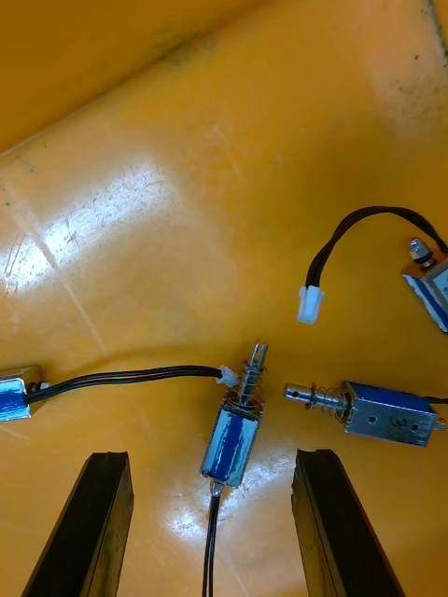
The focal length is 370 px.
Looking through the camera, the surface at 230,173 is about 0.128 m away.
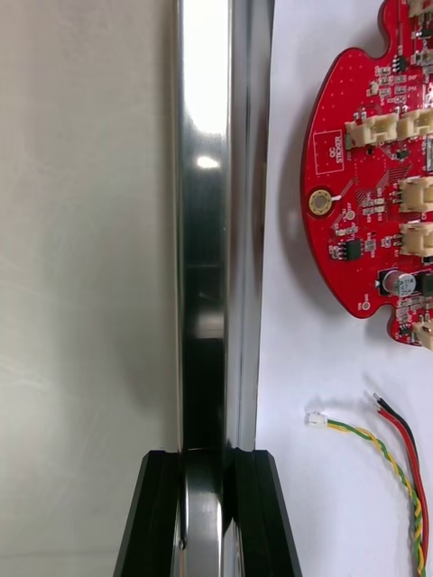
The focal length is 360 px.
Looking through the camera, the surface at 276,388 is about 0.118 m away.
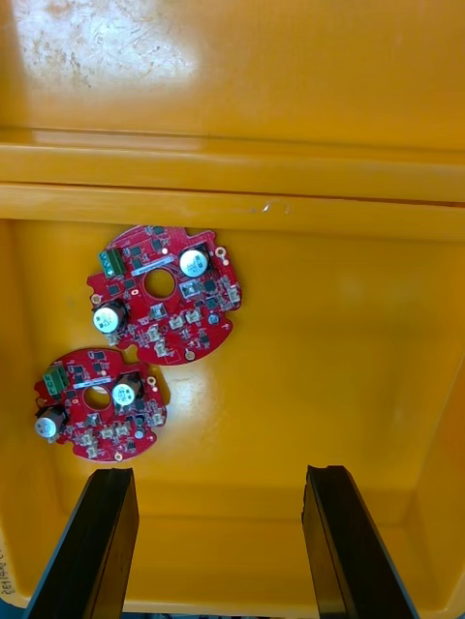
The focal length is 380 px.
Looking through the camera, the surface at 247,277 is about 0.241 m away.
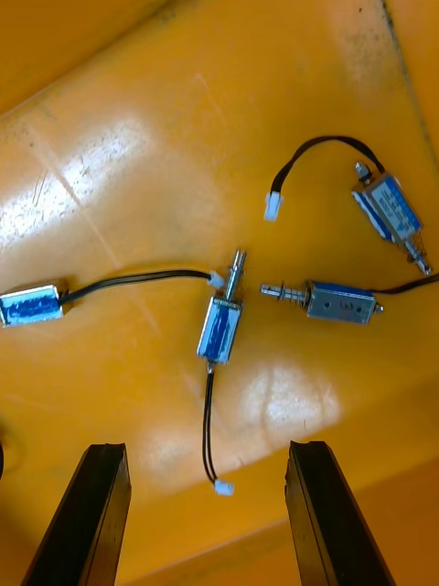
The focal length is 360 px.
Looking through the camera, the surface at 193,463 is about 0.210 m away.
